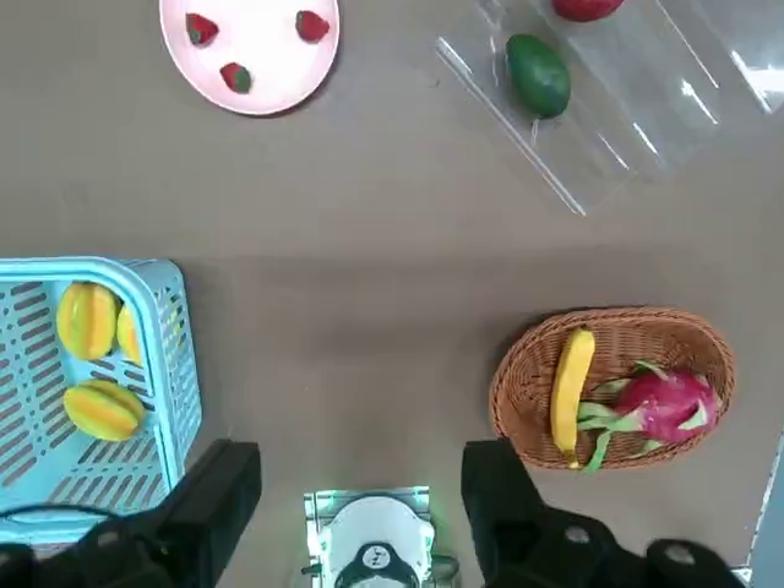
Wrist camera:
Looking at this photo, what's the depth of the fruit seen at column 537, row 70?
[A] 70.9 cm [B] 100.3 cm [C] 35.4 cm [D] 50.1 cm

[D]

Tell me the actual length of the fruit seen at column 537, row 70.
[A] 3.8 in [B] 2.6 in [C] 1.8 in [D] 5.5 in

[A]

